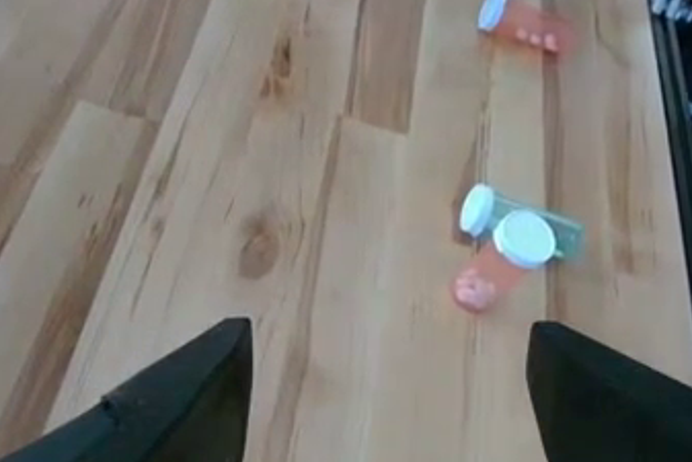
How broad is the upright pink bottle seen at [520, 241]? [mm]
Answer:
Around 22 mm, I'd say.
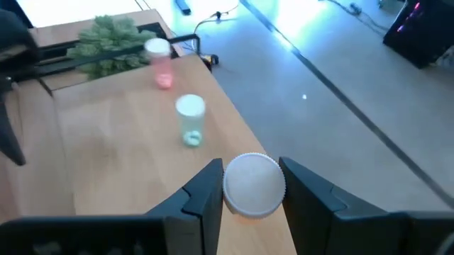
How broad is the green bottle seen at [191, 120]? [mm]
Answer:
Around 23 mm, I'd say.
